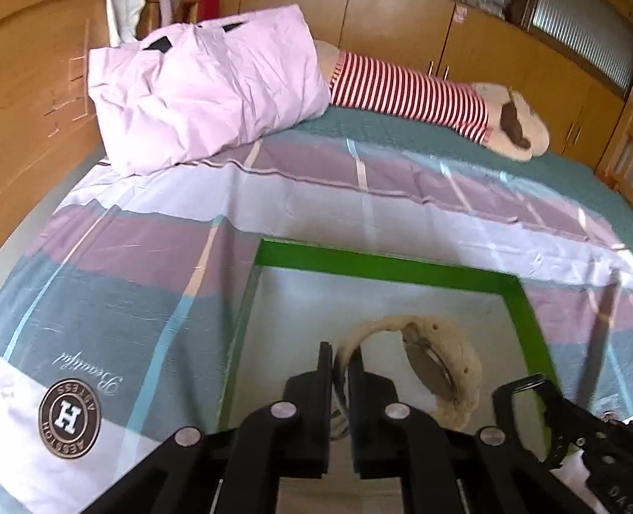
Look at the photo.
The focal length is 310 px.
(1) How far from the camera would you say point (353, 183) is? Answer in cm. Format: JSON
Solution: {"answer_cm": 51.2}
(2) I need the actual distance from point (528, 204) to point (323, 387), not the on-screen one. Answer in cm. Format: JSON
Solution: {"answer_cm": 70.5}
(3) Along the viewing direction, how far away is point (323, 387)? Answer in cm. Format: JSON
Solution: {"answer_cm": 9.0}
